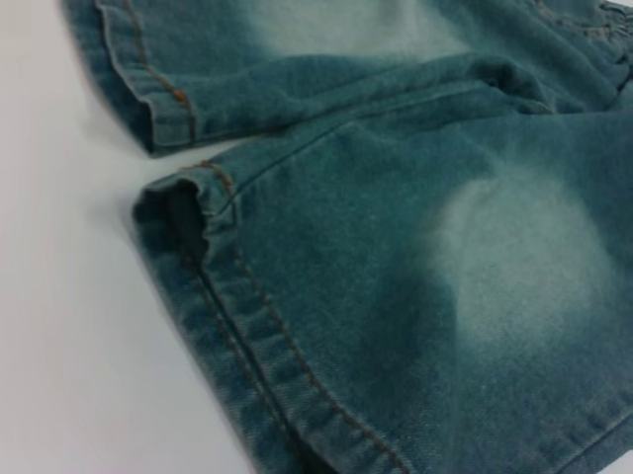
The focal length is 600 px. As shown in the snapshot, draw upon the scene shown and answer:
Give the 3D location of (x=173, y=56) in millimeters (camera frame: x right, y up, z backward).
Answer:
(-60, 81, -267)

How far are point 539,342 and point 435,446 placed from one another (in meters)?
0.094

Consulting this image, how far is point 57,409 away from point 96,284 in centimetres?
4.2

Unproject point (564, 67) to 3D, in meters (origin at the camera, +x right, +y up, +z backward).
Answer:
(0.183, 0.124, -0.438)

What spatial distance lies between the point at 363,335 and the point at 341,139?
92 millimetres

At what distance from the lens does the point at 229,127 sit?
9.75 inches

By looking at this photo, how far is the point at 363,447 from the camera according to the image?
203 millimetres

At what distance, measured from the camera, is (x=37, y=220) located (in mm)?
200

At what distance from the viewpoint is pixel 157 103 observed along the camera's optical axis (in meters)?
0.229

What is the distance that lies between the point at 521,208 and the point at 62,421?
0.813ft

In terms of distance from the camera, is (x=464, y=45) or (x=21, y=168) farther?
(x=464, y=45)

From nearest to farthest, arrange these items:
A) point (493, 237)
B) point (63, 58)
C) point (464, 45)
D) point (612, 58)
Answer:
point (63, 58) → point (493, 237) → point (464, 45) → point (612, 58)

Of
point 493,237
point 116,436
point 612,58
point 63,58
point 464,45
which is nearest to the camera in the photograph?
point 116,436

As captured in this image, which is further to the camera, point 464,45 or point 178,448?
point 464,45

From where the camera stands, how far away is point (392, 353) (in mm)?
229

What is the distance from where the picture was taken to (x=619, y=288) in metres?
0.332

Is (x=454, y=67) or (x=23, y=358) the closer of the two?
(x=23, y=358)

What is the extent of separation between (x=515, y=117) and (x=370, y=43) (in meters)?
0.090

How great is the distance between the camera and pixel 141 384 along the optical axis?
7.30 inches

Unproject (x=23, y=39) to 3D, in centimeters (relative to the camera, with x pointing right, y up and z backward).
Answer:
(-11.2, 7.9, -23.9)

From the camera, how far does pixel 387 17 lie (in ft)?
1.201

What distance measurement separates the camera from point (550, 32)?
0.437 m

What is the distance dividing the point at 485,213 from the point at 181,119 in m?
0.159
